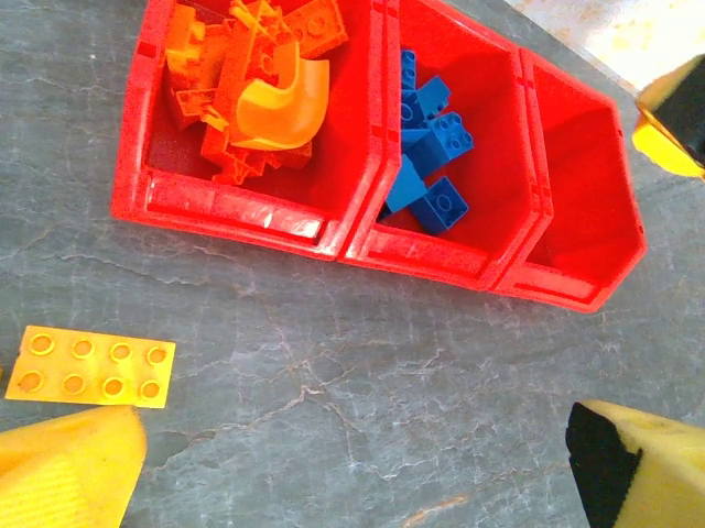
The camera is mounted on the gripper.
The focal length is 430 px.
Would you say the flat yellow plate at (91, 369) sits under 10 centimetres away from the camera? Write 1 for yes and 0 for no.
0

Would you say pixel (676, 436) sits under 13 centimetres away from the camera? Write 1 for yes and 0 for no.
1

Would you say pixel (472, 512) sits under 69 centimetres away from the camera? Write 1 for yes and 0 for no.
1

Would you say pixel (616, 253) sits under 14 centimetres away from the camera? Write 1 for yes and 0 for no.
0

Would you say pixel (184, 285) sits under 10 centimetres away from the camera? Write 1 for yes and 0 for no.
0

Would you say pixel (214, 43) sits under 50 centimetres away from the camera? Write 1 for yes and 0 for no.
1

